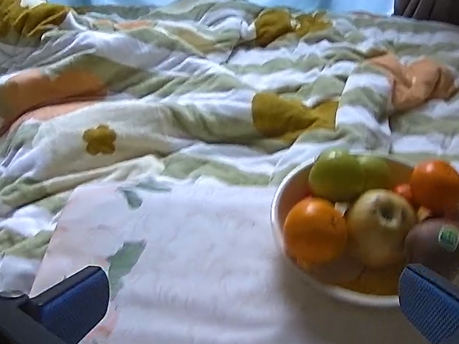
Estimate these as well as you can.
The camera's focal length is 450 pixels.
If a vertical crop line were drawn between the big orange at pixel (314, 229) and the kiwi, which side, right or left, should you keep to retain the big orange at pixel (314, 229)?
=> left
Scanning the photo from the right edge inward, does the kiwi show up later than the big orange at pixel (314, 229)?
=> no
